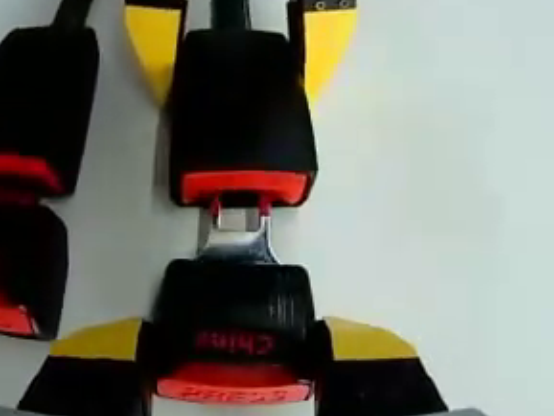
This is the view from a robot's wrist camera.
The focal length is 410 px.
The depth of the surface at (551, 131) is 0.215 m.
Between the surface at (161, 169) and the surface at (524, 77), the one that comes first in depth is the surface at (161, 169).
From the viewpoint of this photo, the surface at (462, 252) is 0.172 m away.
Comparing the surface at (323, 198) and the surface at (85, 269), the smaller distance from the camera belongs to the surface at (85, 269).
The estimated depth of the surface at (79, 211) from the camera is 0.146 m.
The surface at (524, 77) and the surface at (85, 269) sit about 0.276 m from each other.
